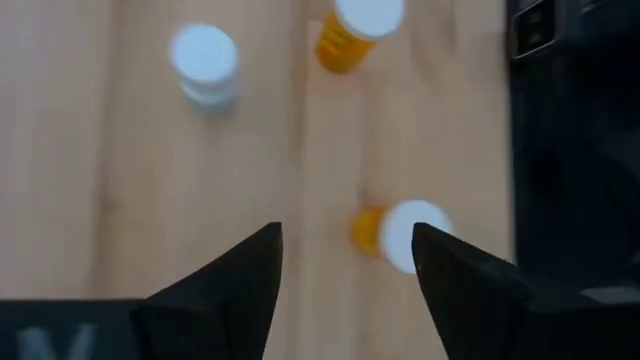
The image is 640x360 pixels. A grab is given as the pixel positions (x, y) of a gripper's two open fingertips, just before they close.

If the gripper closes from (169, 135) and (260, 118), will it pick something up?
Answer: No

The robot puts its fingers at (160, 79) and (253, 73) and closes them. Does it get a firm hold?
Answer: Yes

